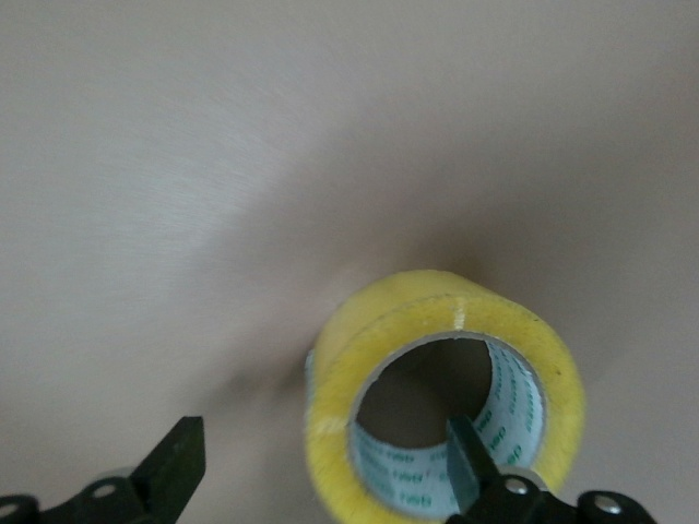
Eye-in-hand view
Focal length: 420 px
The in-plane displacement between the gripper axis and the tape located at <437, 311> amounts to 38 millimeters right and 49 millimeters up.
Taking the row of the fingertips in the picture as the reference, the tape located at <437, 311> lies above it.
